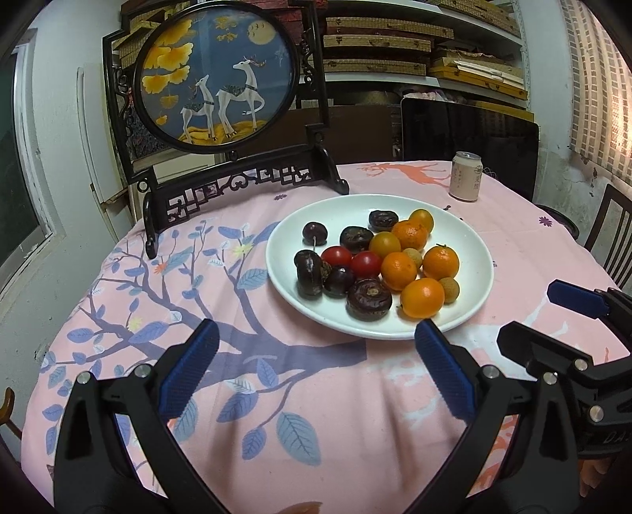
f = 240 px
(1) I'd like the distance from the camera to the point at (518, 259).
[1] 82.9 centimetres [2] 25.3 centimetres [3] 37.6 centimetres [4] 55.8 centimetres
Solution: [2]
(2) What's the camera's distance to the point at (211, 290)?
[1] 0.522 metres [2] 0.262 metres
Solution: [2]
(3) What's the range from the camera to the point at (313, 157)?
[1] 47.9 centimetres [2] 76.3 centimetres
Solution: [1]
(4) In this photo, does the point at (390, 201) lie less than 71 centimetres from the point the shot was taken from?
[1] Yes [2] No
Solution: [1]
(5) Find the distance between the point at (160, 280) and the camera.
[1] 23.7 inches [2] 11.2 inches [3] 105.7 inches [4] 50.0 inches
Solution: [2]
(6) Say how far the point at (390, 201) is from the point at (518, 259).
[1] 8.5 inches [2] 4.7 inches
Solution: [1]
